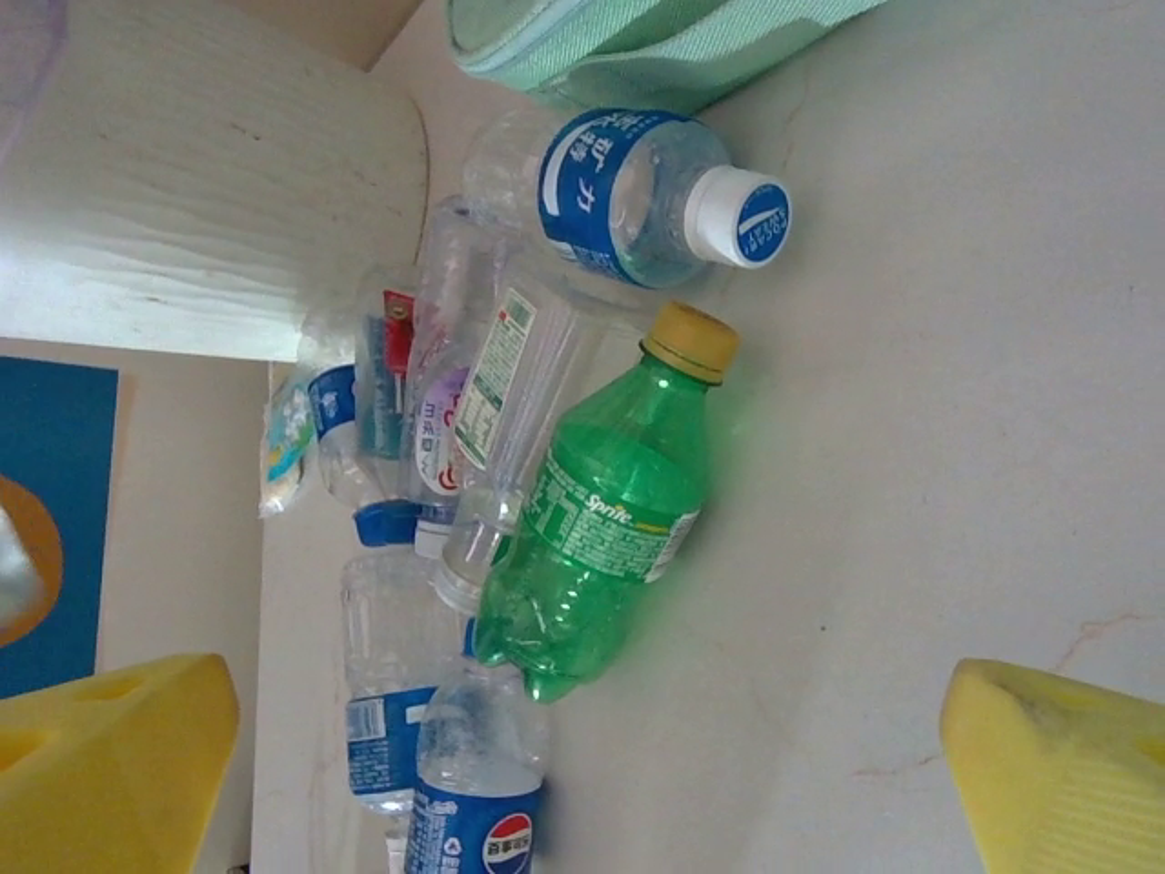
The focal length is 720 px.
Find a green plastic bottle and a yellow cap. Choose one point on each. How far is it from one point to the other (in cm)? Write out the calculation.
Green plastic bottle: at (621, 490), depth ≈ 23.8 cm
Yellow cap: at (688, 341), depth ≈ 23.5 cm
Gap in the image plane ≈ 5.4 cm
Depth gap = 23.8 - 23.5 = 0.3 cm
Distance = √(gap in the image plane² + depth gap²) = √(5.4² + 0.3²) = 5.4 cm
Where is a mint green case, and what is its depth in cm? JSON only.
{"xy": [674, 55], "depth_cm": 23.9}
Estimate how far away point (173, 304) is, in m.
0.43
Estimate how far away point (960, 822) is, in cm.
19.5
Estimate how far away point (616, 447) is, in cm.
24.1
